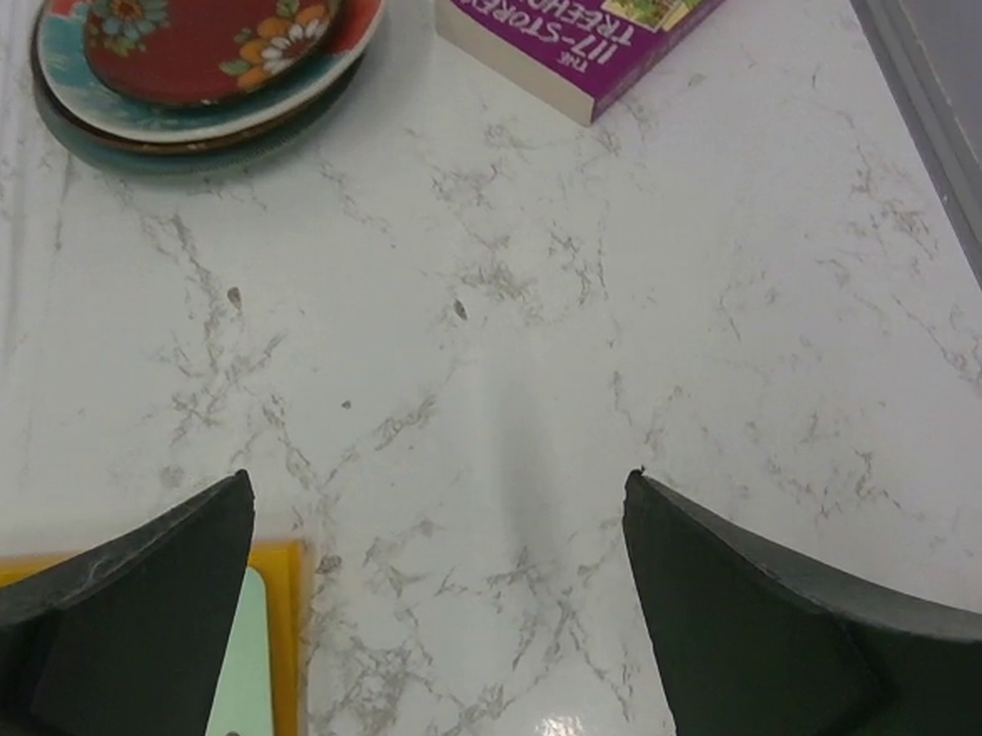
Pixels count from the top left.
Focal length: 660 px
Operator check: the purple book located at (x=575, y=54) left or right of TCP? Right, judging by the image.
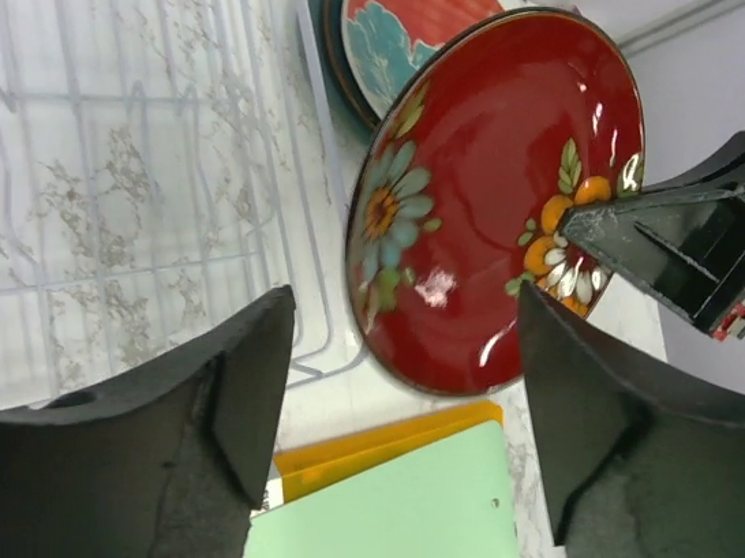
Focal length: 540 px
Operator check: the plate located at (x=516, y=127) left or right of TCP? Right, judging by the image.
